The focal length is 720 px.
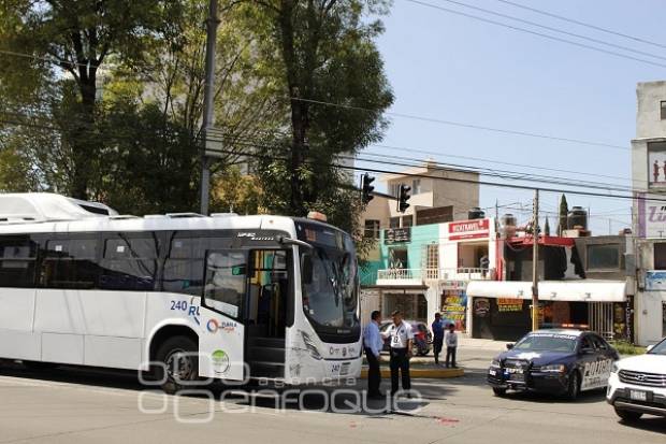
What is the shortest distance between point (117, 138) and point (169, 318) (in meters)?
7.59

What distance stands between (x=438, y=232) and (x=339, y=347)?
36767mm

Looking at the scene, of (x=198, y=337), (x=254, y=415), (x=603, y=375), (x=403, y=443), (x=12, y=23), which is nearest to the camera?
(x=403, y=443)

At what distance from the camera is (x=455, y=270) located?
4719cm

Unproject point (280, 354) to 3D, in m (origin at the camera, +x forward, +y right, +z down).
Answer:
(12.73, -0.92, 2.34)

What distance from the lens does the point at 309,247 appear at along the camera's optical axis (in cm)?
1295

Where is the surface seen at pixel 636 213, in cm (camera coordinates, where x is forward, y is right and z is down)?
(3872, 1632, -46)

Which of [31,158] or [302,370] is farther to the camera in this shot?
[31,158]

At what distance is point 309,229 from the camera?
13.4m

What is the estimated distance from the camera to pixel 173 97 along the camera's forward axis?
2558 centimetres

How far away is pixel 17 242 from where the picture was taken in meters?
16.5

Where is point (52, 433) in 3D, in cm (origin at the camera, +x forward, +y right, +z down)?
(905, -353, 266)

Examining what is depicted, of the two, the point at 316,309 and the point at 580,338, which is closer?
the point at 316,309

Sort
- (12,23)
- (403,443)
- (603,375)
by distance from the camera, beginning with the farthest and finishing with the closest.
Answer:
(12,23) > (603,375) > (403,443)

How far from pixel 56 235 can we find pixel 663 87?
34926 millimetres

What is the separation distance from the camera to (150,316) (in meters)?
14.1

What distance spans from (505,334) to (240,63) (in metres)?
26.4

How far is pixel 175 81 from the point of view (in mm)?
25141

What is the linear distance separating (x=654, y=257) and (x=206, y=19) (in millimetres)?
28818

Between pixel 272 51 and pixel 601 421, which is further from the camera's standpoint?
pixel 272 51

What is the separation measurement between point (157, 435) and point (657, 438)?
7.01m

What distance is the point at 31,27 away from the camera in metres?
20.7

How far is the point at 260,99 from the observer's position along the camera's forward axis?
83.3ft
